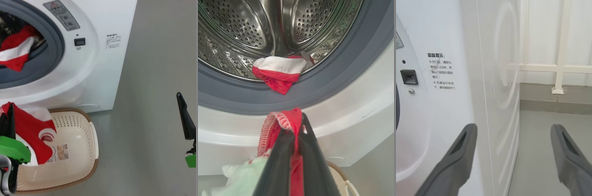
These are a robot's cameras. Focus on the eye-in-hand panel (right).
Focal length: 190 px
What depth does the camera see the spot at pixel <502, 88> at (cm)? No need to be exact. Looks like 42 cm.
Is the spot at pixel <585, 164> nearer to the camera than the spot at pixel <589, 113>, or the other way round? That would be the spot at pixel <585, 164>.
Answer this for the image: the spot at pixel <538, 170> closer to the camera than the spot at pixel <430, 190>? no
